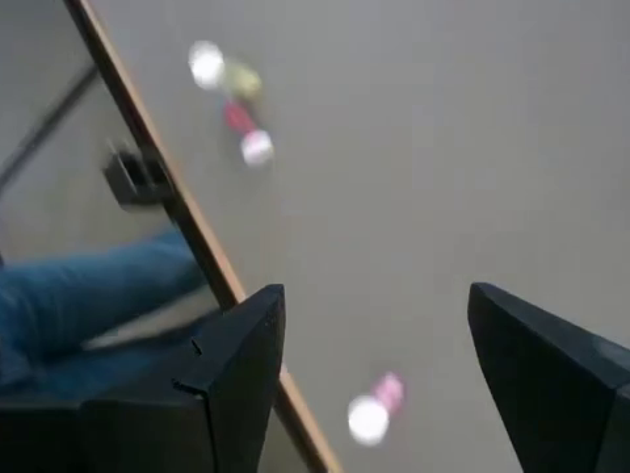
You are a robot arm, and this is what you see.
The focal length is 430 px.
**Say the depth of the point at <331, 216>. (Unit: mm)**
349

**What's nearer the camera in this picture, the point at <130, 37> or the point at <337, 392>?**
point at <337, 392>

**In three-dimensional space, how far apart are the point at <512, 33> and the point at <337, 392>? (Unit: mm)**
300

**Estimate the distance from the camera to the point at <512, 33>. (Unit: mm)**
281

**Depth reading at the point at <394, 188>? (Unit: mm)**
324

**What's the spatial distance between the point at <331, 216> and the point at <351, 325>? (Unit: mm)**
90

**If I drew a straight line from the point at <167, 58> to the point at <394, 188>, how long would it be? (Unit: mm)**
257

